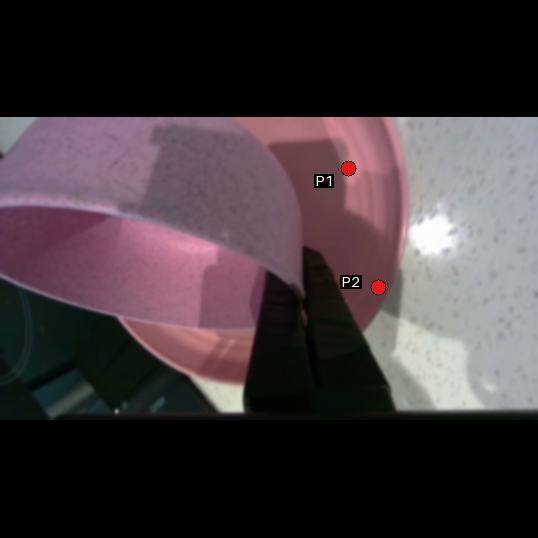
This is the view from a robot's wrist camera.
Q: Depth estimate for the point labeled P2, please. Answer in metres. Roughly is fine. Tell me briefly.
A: The point labeled P2 is at a depth of 0.14 m.
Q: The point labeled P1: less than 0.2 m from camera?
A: yes
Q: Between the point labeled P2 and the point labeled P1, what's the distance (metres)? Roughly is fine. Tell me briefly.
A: Between the point labeled P2 and the point labeled P1, the distance is 0.07 m.
